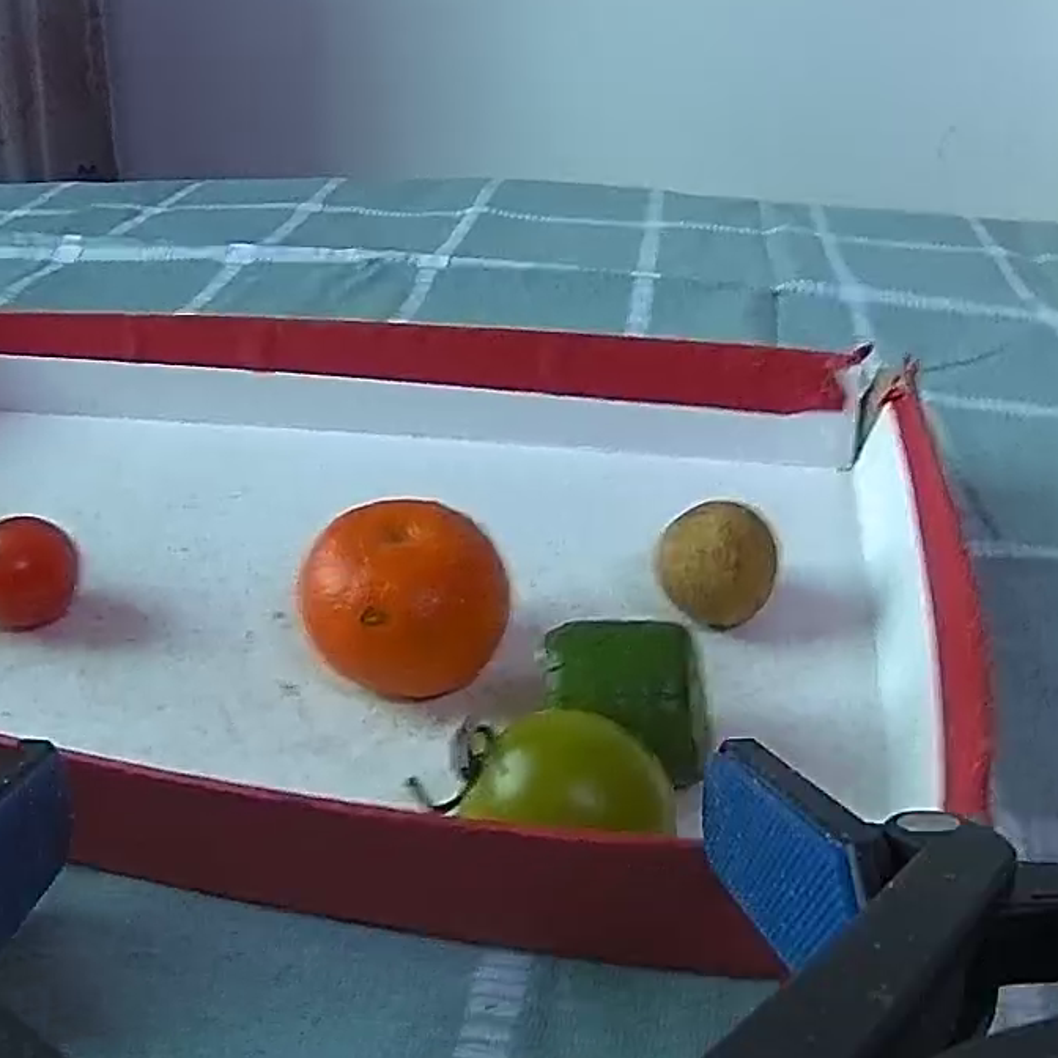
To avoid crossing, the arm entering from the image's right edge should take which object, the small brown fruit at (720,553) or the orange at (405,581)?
the small brown fruit
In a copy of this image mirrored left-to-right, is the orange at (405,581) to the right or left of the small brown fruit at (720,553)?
right
